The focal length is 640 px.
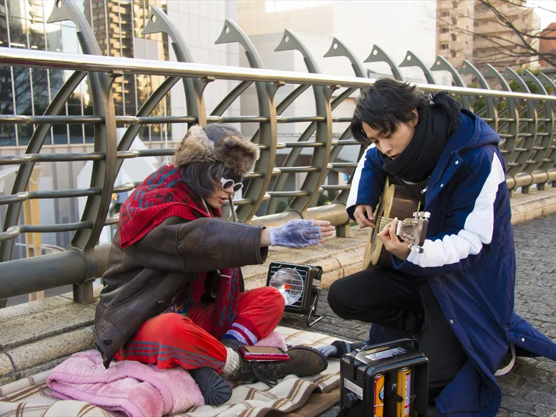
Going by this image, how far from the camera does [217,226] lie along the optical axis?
8.90 feet

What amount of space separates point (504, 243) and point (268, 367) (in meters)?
1.25

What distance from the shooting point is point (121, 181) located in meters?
14.7

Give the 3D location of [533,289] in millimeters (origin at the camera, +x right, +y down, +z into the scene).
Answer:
(1937, 617, 4842)

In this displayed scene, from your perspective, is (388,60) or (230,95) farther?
(388,60)

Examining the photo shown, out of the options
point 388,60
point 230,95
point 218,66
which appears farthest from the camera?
point 388,60

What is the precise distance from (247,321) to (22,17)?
23560mm

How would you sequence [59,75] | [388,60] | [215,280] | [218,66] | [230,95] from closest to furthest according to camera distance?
[215,280], [218,66], [230,95], [388,60], [59,75]

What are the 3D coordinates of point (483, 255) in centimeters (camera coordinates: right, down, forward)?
(93, 22, 291)

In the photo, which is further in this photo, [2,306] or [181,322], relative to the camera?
[2,306]

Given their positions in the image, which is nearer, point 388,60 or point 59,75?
point 388,60

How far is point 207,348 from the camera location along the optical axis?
9.39 ft

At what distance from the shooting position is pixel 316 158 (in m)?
5.17

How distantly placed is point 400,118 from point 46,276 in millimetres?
1996

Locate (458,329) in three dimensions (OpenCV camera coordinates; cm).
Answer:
(78, 53, 277)

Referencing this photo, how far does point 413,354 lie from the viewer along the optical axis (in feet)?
8.59

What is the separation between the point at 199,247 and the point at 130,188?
1.21m

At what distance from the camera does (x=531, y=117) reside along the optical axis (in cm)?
863

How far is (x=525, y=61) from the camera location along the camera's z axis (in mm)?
25563

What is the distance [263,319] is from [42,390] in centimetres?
112

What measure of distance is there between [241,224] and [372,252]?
94cm

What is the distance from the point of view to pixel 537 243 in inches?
263

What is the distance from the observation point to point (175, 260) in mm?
2768
